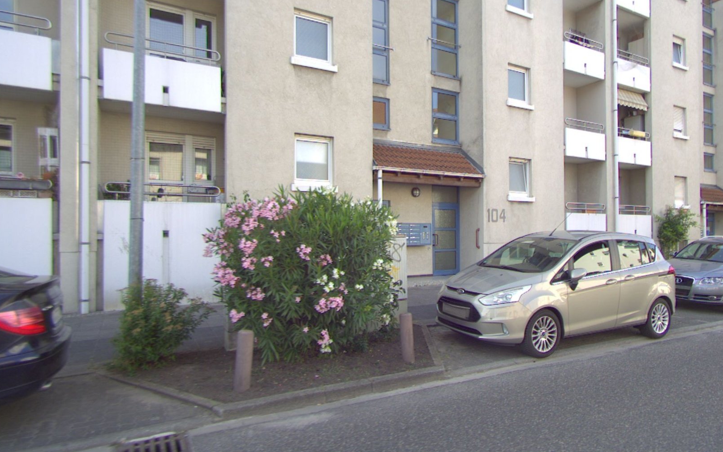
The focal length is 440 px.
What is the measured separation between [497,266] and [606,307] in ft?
5.15

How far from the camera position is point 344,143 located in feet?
34.8

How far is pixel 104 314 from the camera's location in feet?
26.8

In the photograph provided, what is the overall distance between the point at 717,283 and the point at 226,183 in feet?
33.1

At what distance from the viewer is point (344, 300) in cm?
490

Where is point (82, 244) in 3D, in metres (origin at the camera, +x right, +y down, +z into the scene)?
(-4.93, 0.32, 8.08)

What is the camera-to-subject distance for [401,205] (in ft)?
41.2

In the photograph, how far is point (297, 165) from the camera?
10.4 meters

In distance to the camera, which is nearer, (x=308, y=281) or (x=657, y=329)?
(x=308, y=281)

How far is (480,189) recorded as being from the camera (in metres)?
12.7

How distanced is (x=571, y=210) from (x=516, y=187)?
2502 mm

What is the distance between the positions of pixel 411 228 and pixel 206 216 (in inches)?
219

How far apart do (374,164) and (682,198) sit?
1468cm

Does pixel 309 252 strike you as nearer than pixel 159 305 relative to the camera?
Yes

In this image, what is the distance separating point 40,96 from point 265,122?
403 cm

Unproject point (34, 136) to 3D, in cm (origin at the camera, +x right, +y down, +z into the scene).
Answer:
(-586, -155, 826)

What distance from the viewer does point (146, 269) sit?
8.61 meters

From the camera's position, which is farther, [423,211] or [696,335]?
[423,211]

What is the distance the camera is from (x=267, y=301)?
5.13 m

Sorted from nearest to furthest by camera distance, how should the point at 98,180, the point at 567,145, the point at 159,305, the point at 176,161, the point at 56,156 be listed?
the point at 159,305, the point at 56,156, the point at 98,180, the point at 176,161, the point at 567,145

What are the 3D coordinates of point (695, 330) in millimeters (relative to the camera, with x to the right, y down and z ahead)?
(5482, 1641, 6947)

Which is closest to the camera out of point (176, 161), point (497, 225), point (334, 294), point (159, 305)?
point (334, 294)

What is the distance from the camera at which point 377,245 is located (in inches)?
206
